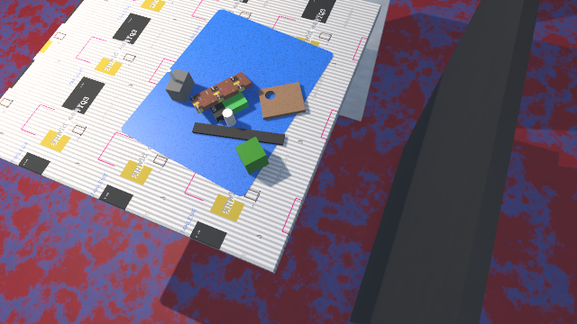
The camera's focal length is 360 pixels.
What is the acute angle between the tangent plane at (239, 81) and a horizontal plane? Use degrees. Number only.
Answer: 25
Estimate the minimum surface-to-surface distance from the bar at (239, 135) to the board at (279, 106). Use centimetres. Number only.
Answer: 3.4
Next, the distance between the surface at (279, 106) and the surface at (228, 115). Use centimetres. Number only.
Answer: 12.5
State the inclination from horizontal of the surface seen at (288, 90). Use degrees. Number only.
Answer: 0
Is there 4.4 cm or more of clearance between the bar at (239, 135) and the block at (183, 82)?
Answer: yes
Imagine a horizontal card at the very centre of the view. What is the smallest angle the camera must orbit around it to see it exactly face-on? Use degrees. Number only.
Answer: 24
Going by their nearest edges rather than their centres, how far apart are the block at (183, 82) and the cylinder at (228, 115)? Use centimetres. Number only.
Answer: 12.2
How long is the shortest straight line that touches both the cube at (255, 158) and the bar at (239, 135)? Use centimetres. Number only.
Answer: 1.2
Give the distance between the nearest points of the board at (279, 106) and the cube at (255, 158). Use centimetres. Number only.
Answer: 7.2
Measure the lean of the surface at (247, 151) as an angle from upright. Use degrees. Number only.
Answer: 90
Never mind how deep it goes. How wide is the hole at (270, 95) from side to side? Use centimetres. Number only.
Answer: 2.5
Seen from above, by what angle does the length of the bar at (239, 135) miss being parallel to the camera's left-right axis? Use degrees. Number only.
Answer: 11
